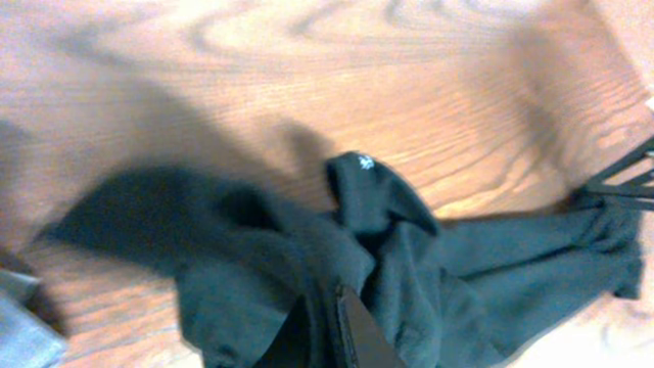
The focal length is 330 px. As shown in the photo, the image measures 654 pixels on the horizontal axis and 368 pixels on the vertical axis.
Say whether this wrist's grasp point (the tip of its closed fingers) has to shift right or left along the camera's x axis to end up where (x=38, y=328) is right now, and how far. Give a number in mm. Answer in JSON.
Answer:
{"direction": "left", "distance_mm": 156}

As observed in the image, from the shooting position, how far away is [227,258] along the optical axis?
0.22 metres

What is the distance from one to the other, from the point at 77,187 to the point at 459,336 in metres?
0.33

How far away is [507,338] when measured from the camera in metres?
0.32

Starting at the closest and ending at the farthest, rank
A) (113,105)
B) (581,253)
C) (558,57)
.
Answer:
(113,105) → (581,253) → (558,57)

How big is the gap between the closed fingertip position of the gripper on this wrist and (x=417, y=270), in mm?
219

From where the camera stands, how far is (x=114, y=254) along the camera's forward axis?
0.23 m

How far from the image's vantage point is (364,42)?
383 millimetres

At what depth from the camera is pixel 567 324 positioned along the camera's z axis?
0.37 metres

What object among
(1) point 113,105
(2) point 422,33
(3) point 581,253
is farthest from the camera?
(2) point 422,33

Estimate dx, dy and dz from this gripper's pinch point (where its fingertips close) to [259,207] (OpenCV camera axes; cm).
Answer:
(-5.4, -1.6, 16.4)

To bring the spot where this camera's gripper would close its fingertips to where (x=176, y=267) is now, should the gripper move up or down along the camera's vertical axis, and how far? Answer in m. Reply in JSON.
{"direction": "down", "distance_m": 0.024}

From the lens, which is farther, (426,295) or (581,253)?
(581,253)

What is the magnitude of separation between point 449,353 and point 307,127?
0.24 meters

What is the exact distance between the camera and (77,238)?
0.22 meters

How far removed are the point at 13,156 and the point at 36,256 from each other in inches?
2.75

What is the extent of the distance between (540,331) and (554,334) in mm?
31

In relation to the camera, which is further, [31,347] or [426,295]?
[426,295]

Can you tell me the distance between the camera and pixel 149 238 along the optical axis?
0.23 m

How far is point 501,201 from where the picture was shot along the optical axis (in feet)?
1.27

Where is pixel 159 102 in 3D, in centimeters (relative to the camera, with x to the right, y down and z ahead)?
(-13.9, -6.7, 27.0)

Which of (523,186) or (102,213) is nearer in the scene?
(102,213)

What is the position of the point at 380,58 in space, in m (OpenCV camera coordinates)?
(0.059, -0.146, 0.386)

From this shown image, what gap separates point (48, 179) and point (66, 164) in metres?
0.01

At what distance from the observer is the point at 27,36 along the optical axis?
0.25 m

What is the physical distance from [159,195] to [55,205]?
0.06 metres

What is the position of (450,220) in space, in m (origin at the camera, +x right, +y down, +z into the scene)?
(0.127, 0.038, 0.349)
